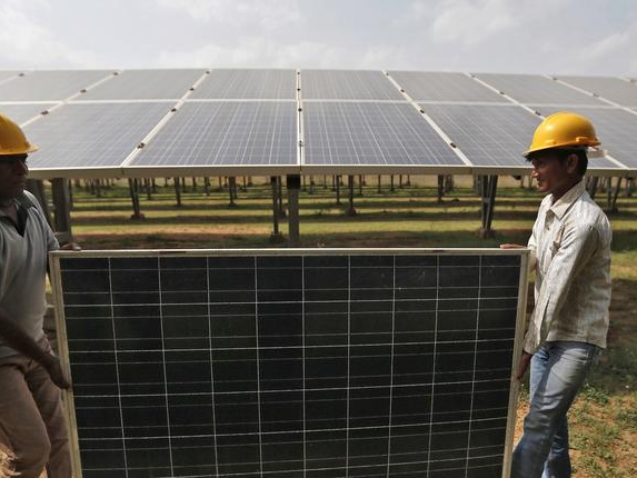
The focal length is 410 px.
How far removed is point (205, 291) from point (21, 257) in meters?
1.10

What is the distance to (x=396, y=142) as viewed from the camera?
22.4ft

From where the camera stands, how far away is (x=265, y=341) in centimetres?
269

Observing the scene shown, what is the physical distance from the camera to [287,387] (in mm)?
2764

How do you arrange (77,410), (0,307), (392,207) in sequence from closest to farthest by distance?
(0,307) < (77,410) < (392,207)

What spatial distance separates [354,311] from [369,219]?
15.3 metres

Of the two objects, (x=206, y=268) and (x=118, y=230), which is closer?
(x=206, y=268)

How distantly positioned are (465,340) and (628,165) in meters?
5.49

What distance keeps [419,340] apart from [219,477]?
5.46ft

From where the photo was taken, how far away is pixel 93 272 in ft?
8.12

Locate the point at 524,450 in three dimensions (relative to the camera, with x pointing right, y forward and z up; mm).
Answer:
(1421, 2954, -1471)

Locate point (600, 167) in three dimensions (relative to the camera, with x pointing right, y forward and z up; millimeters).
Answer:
(4128, 6309, 1054)

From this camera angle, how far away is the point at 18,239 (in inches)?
92.9

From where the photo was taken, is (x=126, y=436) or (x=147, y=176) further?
(x=147, y=176)

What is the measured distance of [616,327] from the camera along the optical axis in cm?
721

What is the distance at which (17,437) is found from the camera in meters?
2.43

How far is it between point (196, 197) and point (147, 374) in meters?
25.9

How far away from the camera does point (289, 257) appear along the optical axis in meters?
2.60

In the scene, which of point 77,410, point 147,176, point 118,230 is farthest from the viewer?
point 118,230

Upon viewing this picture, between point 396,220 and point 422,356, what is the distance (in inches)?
589

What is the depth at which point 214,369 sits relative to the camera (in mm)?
2682

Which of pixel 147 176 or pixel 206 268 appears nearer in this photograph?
pixel 206 268

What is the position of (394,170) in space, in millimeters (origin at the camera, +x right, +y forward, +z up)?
(1073, 5993, 983)
